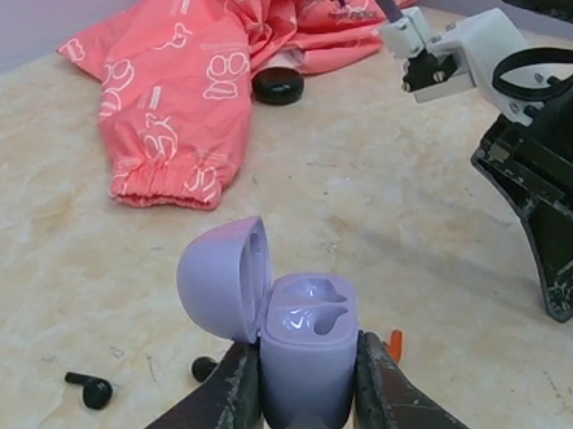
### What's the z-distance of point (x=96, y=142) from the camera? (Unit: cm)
53.0 centimetres

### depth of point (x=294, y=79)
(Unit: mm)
575 millimetres

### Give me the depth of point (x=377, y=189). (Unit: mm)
463 millimetres

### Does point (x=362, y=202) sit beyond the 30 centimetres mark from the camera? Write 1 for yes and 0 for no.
1

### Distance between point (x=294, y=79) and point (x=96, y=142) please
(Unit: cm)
18.7 centimetres

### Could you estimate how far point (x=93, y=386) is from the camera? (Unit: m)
0.314 metres

